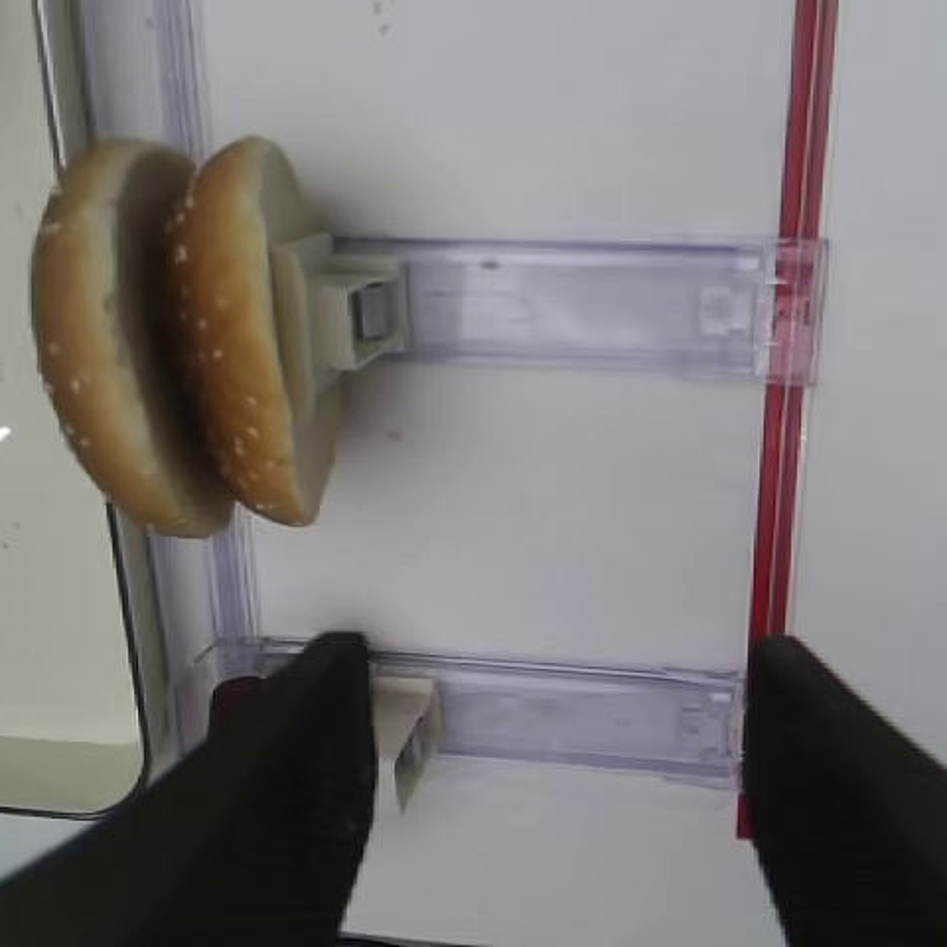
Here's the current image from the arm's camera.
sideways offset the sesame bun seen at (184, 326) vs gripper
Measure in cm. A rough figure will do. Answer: 8 centimetres to the left
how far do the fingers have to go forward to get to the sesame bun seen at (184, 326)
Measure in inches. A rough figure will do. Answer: 4 inches
